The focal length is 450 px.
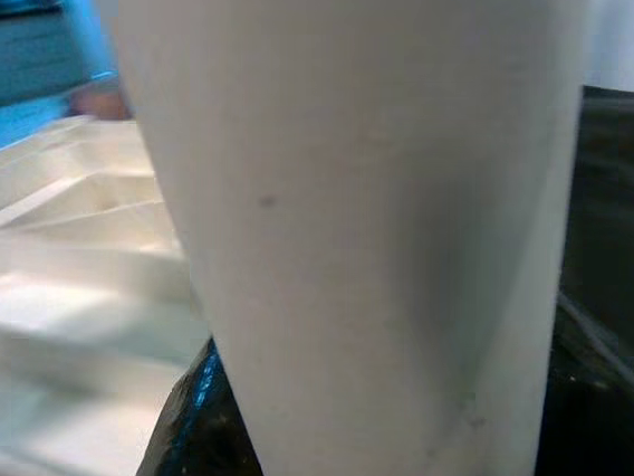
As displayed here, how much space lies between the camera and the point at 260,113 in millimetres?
43

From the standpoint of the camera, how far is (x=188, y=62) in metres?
0.04

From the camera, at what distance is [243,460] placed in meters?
0.06

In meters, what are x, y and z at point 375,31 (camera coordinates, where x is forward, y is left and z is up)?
(0.039, -0.005, 0.018)

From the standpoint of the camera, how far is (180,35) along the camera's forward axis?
0.142 ft

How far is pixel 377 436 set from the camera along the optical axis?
0.172 feet

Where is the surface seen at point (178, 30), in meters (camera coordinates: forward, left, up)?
(0.043, 0.013, 0.020)

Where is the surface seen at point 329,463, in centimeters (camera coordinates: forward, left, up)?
(5.4, -0.2, -2.7)

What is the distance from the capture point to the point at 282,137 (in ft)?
0.14

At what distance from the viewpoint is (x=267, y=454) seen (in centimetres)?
5.8

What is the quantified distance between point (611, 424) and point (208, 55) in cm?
6.3

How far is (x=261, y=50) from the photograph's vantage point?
4.0cm

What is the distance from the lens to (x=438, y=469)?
5.4 centimetres
